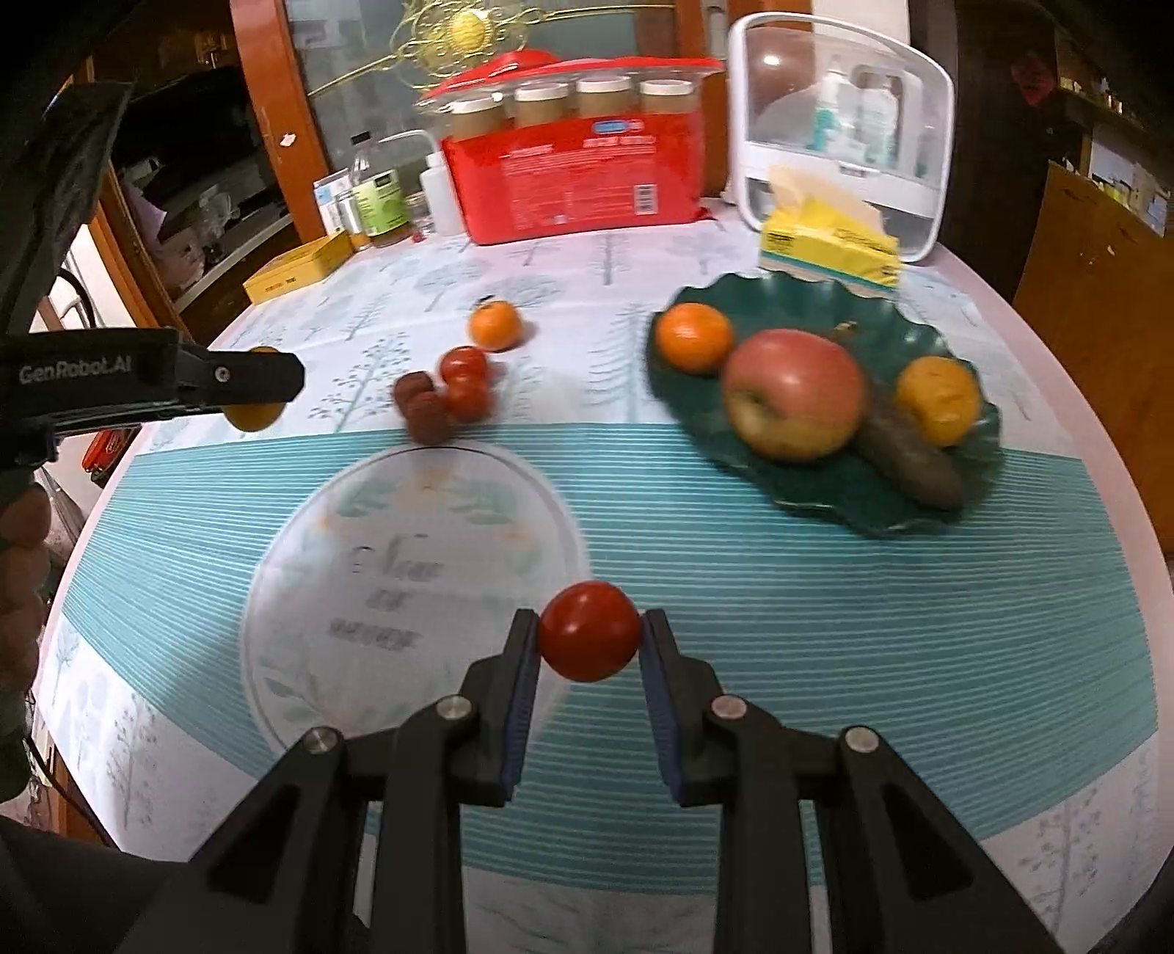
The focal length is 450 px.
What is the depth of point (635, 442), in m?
0.24
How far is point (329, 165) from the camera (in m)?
0.51
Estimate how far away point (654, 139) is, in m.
0.35
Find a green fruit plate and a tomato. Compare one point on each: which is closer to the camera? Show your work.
Green fruit plate: pixel (874, 507), depth ≈ 17.4 cm
Tomato: pixel (589, 630), depth ≈ 10.6 cm
Comparison: 10.6 < 17.4
Answer: tomato
